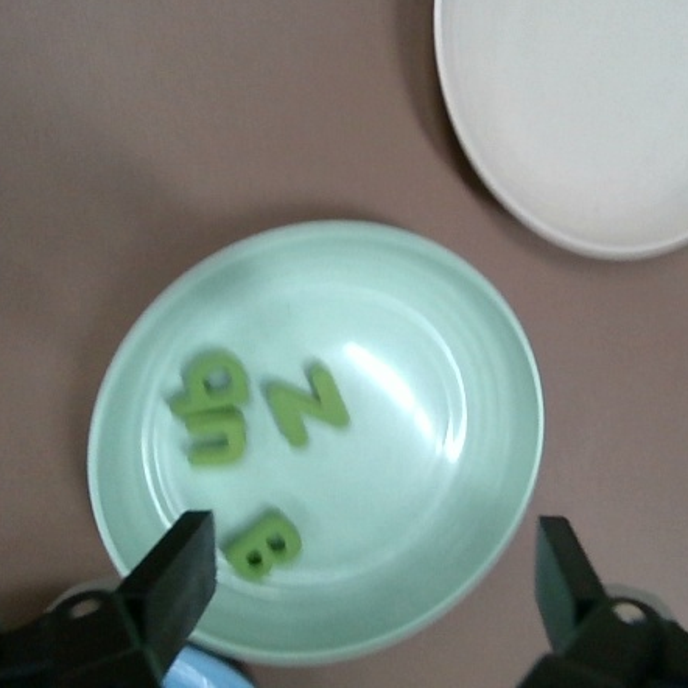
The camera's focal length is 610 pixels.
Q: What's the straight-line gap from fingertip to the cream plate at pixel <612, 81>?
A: 24.9 centimeters
